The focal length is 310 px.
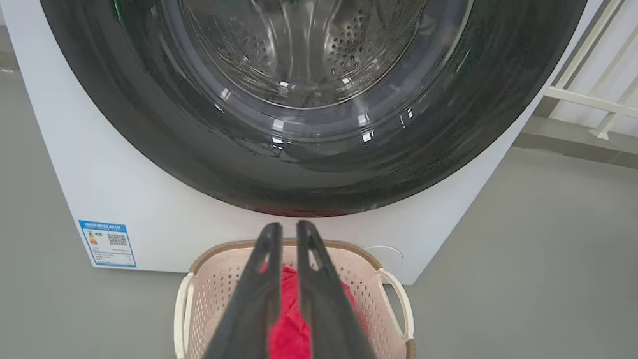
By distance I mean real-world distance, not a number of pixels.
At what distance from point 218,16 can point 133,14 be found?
2.87 inches

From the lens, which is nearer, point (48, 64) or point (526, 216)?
point (48, 64)

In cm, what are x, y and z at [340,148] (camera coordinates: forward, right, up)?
(35.4, 2.4, 3.4)

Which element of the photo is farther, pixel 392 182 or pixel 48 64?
pixel 392 182

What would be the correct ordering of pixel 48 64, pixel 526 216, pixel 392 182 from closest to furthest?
pixel 48 64 → pixel 392 182 → pixel 526 216

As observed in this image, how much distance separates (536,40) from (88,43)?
383mm

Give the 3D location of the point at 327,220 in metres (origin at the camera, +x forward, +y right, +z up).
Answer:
(0.452, 0.013, -0.060)

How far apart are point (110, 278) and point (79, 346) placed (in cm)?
10.5

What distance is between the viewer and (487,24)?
280 mm

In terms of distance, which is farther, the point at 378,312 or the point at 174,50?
the point at 378,312

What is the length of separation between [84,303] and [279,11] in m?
0.48

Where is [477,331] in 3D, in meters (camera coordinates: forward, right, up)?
(0.542, 0.268, -0.260)

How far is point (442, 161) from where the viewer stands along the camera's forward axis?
359mm

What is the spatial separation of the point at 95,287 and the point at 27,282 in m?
0.10

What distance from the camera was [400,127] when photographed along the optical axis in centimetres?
33.9

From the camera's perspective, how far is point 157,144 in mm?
299

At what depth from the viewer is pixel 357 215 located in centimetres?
45.2

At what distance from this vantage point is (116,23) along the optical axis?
24.0 cm

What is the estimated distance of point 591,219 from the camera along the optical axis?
912mm

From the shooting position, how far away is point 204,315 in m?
0.42

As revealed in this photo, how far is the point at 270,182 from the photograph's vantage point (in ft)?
1.15

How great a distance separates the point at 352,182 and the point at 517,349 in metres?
0.44

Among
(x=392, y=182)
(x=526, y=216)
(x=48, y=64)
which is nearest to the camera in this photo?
(x=48, y=64)
